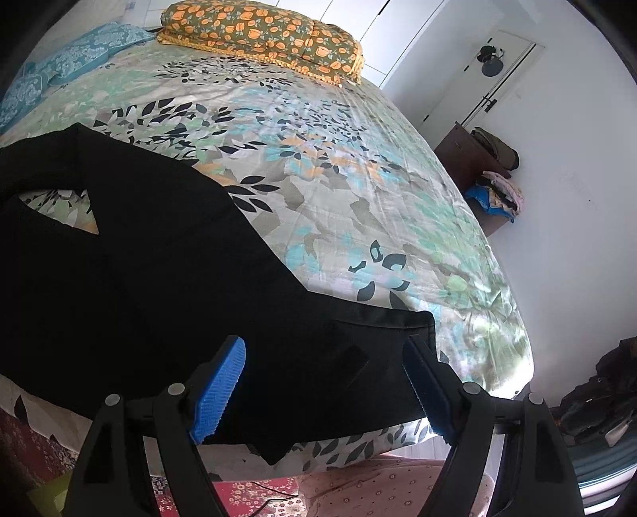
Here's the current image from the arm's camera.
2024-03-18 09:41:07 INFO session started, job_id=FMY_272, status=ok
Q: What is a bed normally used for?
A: It is used for sleeping or resting on.
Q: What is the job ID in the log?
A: FMY_272
Q: What's the z-distance of the dark wooden cabinet at column 473, row 167 from the camera? Use inches.
A: It's roughly 56.3 in from the lens.
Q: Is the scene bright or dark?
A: The scene is bright and clearly lit.
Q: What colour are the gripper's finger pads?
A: Blue
